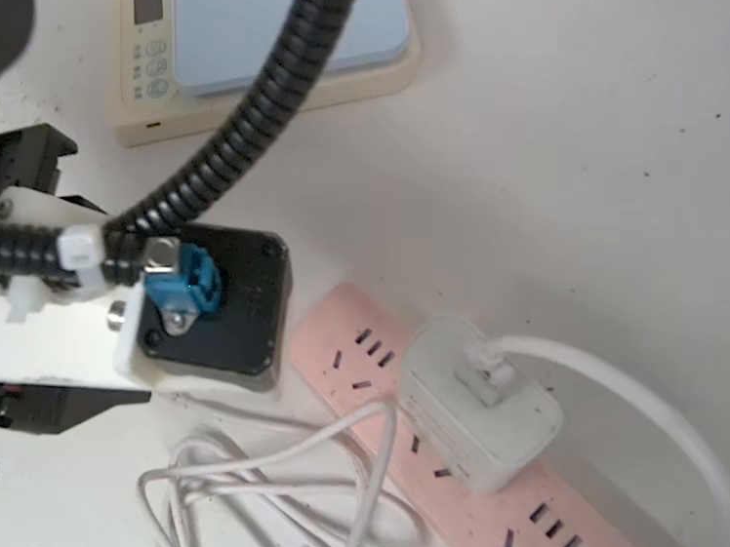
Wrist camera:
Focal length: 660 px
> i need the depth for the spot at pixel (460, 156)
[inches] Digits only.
14.2
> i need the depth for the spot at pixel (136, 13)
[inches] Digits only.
14.8
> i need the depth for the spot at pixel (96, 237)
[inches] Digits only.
4.7
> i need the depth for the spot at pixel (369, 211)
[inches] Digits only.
13.7
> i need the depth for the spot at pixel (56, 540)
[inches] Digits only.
11.0
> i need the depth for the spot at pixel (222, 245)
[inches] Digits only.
6.1
